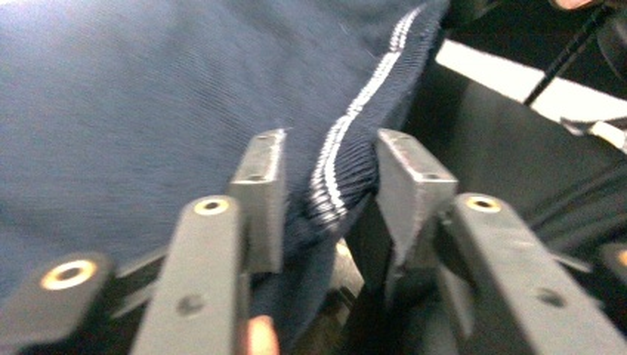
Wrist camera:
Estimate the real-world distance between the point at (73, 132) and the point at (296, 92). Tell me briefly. roughly 98 mm
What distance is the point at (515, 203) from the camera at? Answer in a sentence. It's 256 mm away.
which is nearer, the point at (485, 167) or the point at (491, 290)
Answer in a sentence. The point at (491, 290) sits closer.
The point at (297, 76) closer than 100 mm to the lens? No.
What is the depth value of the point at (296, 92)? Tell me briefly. Maybe 161 mm.
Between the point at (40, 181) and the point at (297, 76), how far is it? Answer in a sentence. They're about 118 mm apart.
